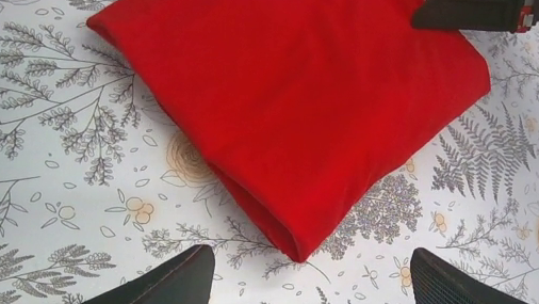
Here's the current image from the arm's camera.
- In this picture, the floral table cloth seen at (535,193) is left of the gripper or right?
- Right
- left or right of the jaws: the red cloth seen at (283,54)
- Left
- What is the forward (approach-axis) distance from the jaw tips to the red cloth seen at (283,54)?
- Around 189 millimetres
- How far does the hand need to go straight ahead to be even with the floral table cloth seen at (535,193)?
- Around 206 millimetres
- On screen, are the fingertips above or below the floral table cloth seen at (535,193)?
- Below
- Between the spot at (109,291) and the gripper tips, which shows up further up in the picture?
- The gripper tips
